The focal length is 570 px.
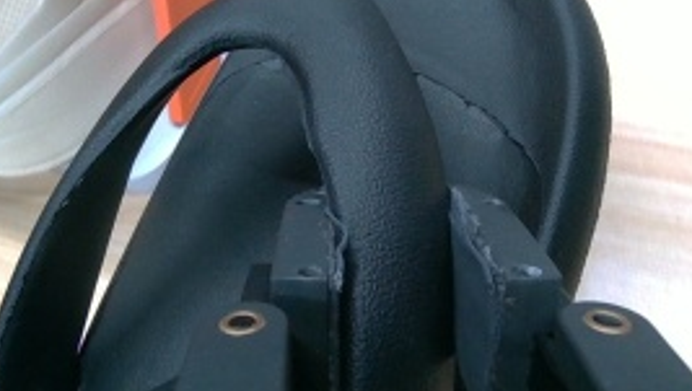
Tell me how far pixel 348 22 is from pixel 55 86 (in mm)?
172

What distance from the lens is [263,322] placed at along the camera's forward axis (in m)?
0.070

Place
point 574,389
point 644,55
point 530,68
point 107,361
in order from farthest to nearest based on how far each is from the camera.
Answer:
point 644,55
point 107,361
point 530,68
point 574,389

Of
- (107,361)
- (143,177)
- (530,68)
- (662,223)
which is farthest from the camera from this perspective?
(143,177)

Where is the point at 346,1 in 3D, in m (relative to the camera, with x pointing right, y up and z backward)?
(0.000, 0.038, -0.111)

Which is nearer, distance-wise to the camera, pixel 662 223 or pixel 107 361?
pixel 107 361

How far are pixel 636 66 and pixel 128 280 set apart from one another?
0.196 m

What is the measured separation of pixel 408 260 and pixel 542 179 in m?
0.050

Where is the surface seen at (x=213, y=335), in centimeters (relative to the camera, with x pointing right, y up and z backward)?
(-1.6, -1.7, -6.8)

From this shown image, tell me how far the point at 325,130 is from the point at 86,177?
80 mm

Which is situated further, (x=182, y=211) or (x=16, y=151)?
(x=16, y=151)

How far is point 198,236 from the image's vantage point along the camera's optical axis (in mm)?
159

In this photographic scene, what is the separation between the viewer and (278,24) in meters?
0.113

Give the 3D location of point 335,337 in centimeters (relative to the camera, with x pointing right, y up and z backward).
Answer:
(-0.1, -2.0, -7.9)

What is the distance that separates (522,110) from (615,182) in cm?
8.3

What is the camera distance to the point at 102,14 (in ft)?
0.770

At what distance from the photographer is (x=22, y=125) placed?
22.8 cm

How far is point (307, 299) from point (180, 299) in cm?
8.8

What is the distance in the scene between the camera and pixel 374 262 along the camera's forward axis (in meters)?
0.087

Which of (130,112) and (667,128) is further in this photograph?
(667,128)

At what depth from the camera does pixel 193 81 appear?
9.50 inches

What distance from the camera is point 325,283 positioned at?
74 millimetres

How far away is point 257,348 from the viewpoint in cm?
6.6
